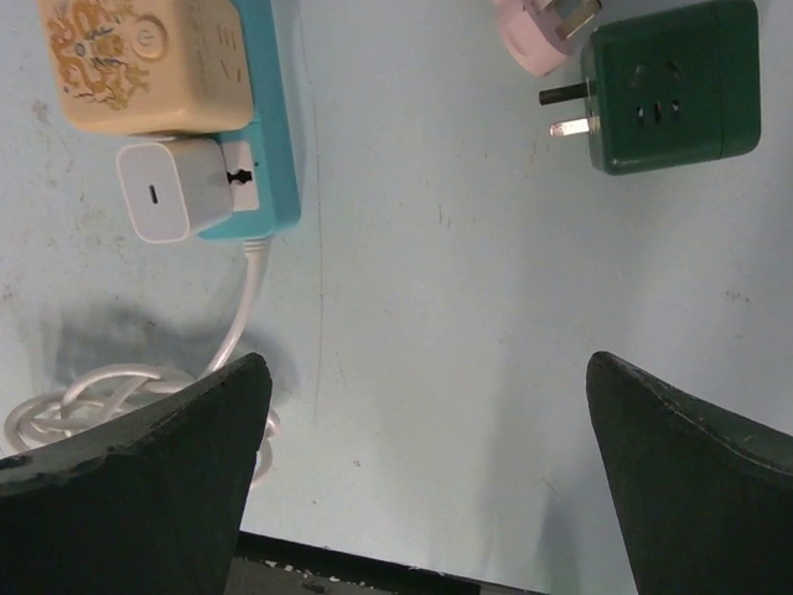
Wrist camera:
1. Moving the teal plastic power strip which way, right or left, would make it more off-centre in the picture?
left
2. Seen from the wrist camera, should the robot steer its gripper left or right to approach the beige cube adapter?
left
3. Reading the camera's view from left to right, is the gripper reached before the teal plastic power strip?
no
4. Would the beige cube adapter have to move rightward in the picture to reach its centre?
yes
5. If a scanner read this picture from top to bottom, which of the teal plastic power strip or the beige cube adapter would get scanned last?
the teal plastic power strip
